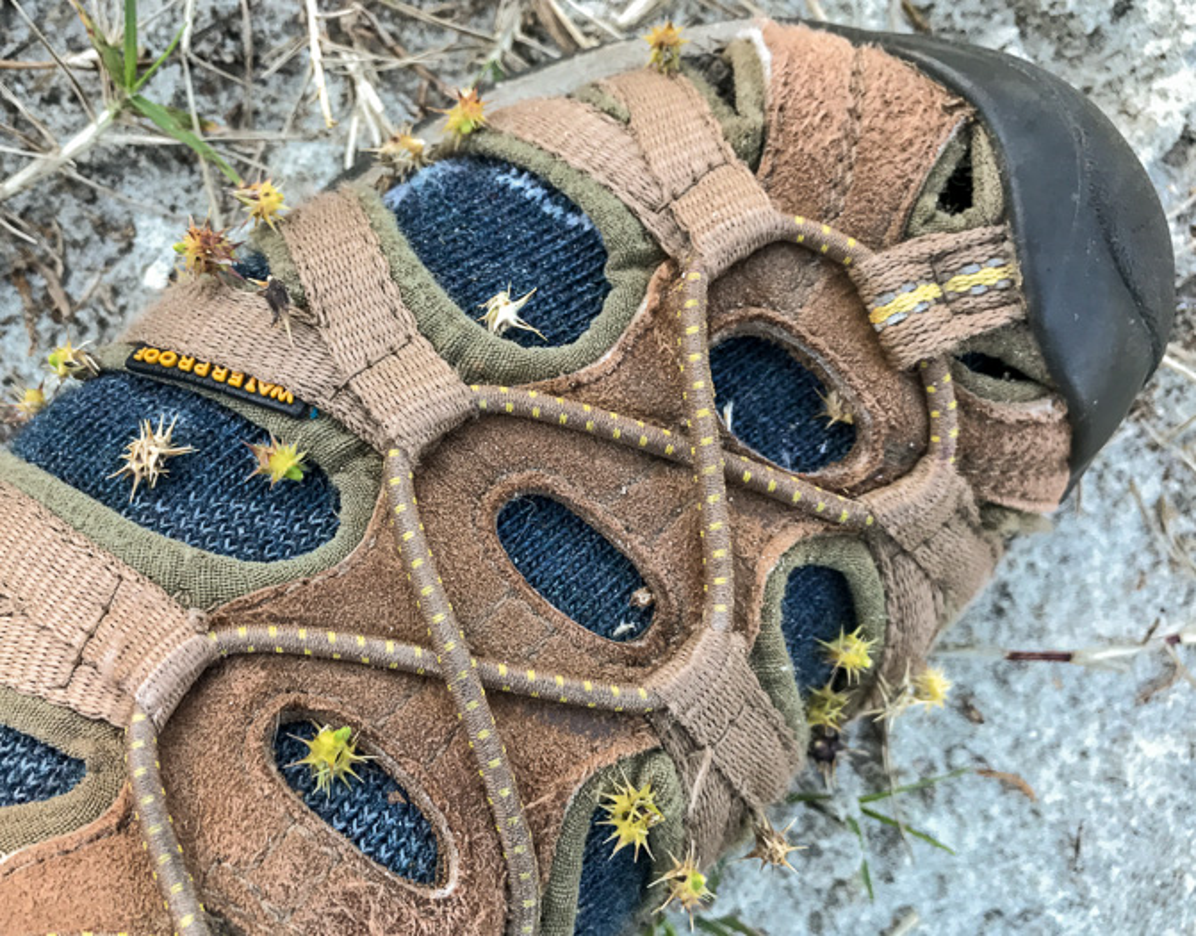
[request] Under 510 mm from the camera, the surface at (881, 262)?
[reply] Yes.
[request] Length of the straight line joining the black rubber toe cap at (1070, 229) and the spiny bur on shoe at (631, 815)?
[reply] 113 mm.
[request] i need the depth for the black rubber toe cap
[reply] 254 mm.
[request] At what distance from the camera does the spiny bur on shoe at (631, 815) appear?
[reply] 240 mm.
